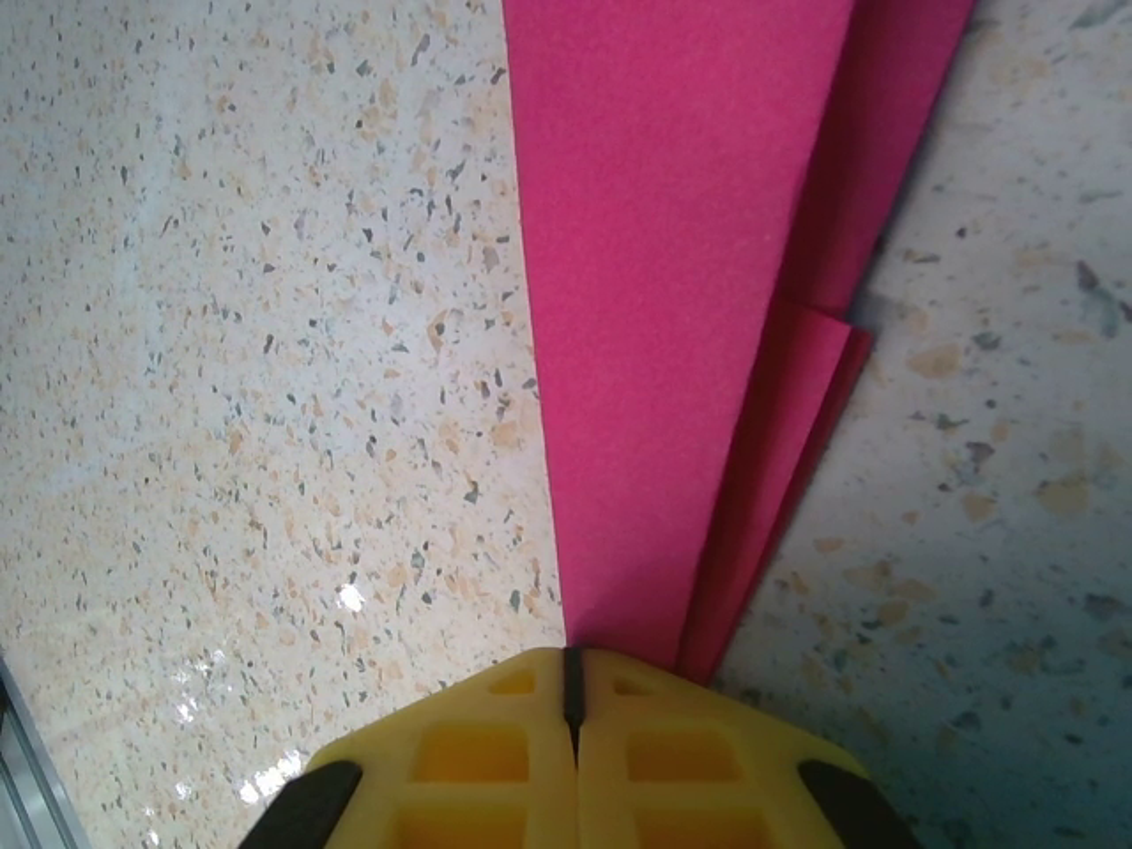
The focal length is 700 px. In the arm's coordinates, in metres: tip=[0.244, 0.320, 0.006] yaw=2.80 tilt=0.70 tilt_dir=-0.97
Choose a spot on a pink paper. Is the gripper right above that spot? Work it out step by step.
Pink paper: at (669, 114)
Going straight down, the gripper lands at: (589, 681)
Error right in the picture ≈ 0.017 m
Error up in the picture ≈ 0.069 m
Picture right, in the arm's axes = (cos(yaw), sin(yaw)) = (cos(2.80), sin(2.80)) = (-0.942, 0.335)
Picture up, in the arm's axes = (-sin(yaw), cos(yaw)) = (-0.335, -0.942)
Move = error right × picture right + error up × picture up = 0.017 × (-0.942, 0.335) + 0.069 × (-0.335, -0.942) = (-0.039, -0.059) m
Goal = tip + move = (0.244, 0.320) + (-0.039, -0.059) = (0.205, 0.261) m
Distance to move = √((-0.039)² + (-0.059)²) = 0.071 m
Lined up (within 0.02 m)? 0.071 ≥ 0.02, so no
